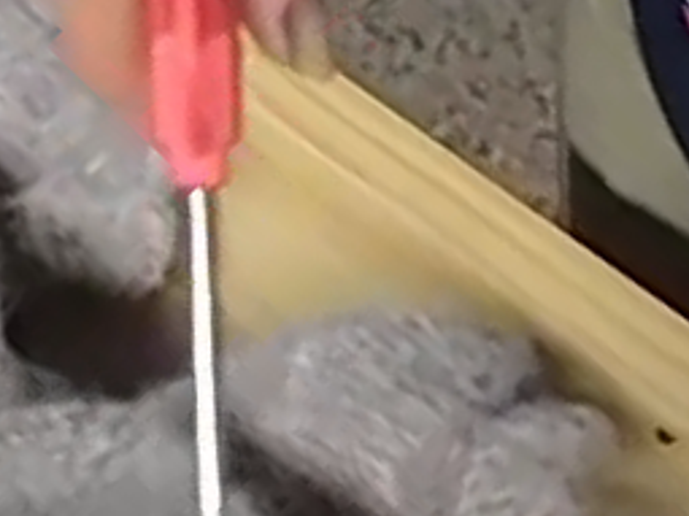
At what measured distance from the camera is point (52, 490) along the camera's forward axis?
413mm

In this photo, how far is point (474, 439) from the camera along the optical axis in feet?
1.572

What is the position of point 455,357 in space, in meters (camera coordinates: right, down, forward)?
(0.032, 0.029, 0.497)

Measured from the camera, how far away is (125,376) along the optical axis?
538mm

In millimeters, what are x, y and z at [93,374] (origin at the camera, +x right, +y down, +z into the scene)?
(-78, 36, 536)

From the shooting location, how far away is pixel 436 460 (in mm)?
473

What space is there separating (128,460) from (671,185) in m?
0.301

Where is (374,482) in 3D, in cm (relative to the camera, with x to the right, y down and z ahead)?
(0.8, 6.0, 46.0)

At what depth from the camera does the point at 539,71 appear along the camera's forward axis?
4.664 feet

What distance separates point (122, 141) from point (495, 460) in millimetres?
171

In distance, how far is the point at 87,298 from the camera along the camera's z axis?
54.0 cm

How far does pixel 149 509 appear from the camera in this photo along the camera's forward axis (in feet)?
1.344

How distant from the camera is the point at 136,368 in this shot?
53.8 cm

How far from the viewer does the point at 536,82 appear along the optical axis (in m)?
1.421
